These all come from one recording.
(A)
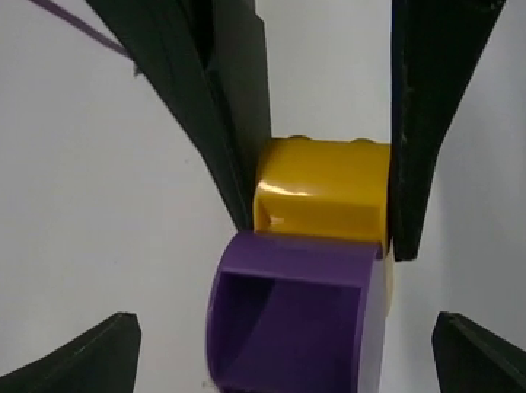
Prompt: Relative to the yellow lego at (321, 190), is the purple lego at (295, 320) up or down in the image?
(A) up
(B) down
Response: (B) down

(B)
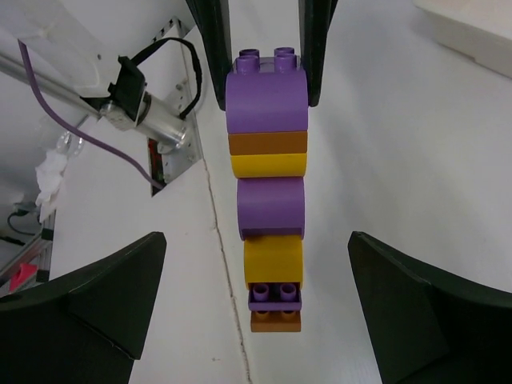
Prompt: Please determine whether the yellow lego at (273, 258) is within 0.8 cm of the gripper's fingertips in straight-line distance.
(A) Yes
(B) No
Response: (B) No

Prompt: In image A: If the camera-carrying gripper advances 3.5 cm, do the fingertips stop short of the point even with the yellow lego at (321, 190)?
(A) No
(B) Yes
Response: (A) No

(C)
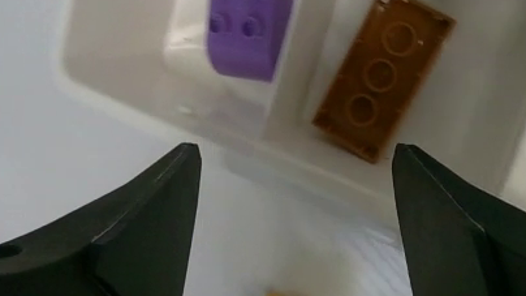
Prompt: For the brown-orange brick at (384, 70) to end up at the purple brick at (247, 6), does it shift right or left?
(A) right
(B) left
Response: (B) left

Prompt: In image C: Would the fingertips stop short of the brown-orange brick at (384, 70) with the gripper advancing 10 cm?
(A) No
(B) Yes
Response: (A) No

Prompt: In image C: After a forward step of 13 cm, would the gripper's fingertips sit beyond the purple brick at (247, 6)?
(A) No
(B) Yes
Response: (B) Yes

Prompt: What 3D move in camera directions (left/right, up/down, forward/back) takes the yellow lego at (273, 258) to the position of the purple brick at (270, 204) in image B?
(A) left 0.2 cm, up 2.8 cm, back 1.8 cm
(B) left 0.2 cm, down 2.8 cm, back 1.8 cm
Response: (A) left 0.2 cm, up 2.8 cm, back 1.8 cm

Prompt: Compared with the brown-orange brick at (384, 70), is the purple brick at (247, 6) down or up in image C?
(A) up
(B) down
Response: (A) up

